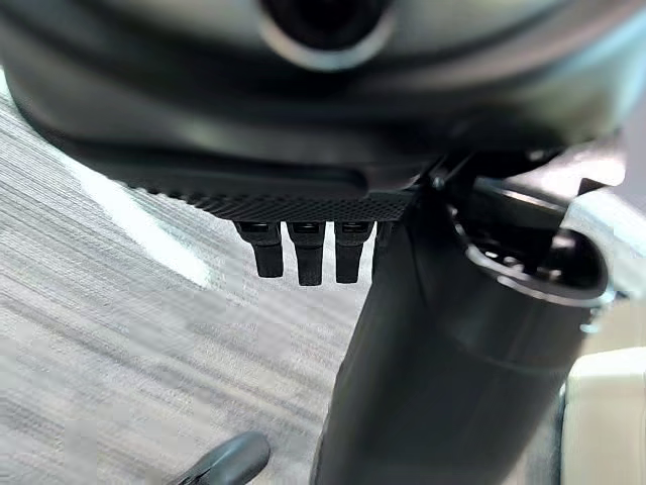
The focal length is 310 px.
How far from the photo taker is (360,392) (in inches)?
3.10

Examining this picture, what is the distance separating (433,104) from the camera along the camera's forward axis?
1.95 inches

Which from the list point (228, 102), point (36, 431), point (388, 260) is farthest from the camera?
point (36, 431)

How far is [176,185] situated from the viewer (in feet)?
0.215

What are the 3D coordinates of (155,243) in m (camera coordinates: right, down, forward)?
(-0.342, -0.021, 0.577)

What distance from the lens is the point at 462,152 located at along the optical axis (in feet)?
0.184

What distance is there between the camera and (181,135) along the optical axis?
0.180 ft

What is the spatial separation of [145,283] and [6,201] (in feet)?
0.899

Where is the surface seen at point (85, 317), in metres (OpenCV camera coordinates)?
(-0.423, 0.106, 0.514)

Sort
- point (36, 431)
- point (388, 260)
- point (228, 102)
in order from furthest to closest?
point (36, 431) → point (388, 260) → point (228, 102)

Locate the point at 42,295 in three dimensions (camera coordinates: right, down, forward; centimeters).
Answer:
(-48.9, 6.8, 50.5)

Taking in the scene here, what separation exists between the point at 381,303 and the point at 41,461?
2.165ft

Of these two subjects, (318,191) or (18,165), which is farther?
(18,165)

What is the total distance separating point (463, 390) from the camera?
0.061 metres

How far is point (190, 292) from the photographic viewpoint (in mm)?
568

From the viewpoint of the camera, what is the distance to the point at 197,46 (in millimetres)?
44

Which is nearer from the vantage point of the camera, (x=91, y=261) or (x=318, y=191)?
(x=318, y=191)

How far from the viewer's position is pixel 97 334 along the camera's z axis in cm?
51.2

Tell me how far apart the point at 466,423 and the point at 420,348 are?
0.060 ft

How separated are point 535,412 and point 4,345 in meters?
0.705

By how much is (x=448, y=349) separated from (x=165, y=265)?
2.017 feet

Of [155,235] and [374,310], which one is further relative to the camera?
[155,235]

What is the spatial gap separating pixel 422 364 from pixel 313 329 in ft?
1.873
